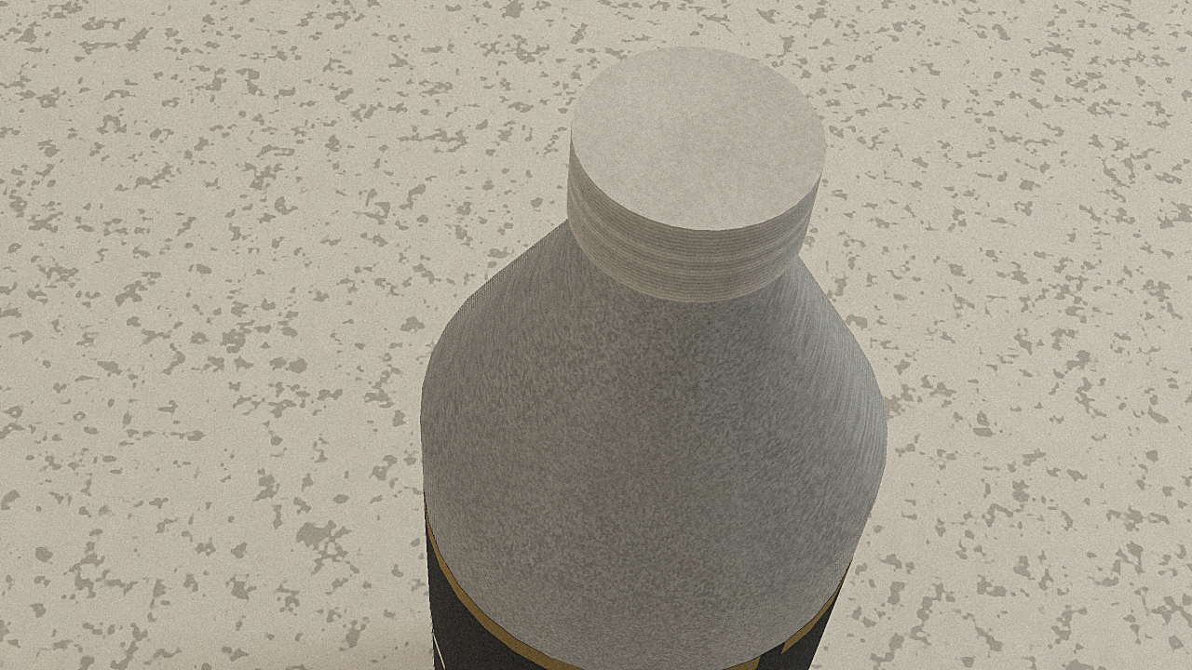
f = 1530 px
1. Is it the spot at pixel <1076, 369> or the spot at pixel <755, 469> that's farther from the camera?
The spot at pixel <1076, 369>.
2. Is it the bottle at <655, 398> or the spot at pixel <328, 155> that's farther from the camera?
The spot at pixel <328, 155>.
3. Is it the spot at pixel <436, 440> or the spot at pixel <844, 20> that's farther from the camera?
The spot at pixel <844, 20>.
